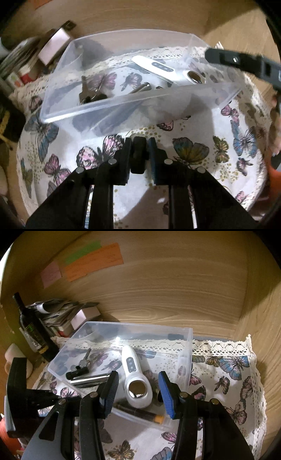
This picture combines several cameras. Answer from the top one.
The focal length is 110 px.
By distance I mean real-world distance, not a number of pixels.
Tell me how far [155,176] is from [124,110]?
5.6 cm

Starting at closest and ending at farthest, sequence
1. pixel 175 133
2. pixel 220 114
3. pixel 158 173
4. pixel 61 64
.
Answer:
pixel 158 173 → pixel 61 64 → pixel 175 133 → pixel 220 114

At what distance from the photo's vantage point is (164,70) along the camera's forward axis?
0.17 m

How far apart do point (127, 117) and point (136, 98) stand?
0.03m

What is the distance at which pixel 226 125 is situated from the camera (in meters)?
0.15

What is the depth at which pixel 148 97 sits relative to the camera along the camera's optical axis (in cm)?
7.5

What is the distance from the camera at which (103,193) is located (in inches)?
1.87

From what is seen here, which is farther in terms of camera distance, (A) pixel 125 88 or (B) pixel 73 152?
(A) pixel 125 88

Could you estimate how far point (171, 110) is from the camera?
4.49 inches

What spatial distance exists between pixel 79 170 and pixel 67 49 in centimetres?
15.5

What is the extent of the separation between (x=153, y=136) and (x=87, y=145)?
0.08 meters

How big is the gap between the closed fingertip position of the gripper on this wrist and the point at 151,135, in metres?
0.02

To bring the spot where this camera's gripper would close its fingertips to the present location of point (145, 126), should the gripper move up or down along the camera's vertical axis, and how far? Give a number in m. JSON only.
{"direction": "up", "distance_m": 0.019}

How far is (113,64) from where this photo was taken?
0.645 feet

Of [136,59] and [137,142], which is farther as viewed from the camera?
[136,59]

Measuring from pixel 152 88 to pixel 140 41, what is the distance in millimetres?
102

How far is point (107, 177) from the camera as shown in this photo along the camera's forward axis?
6.1 centimetres

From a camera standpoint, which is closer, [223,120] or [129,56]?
[223,120]

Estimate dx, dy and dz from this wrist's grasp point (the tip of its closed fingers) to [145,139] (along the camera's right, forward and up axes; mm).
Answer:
(6, -7, 5)

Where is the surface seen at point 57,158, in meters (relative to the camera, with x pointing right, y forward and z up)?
(-0.110, 0.102, -0.059)

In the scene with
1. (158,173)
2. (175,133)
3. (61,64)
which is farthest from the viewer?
(175,133)

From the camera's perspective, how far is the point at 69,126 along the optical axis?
0.08 metres

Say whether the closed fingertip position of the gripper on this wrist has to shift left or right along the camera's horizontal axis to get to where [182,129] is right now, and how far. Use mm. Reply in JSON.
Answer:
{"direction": "right", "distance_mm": 57}

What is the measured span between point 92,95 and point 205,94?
151mm

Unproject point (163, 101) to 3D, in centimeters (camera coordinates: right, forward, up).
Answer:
(2.0, 9.2, 1.0)

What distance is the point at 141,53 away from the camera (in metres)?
0.21

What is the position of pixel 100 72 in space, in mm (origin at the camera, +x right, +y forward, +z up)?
(-76, 185, 78)
